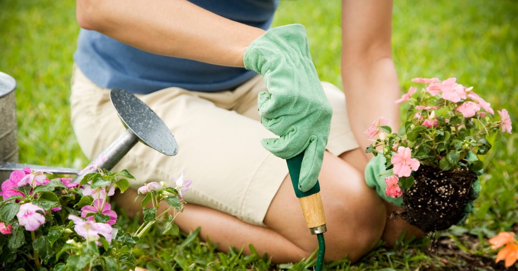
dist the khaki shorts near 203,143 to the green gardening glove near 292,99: 25.4 cm
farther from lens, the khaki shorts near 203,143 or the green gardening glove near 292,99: the khaki shorts
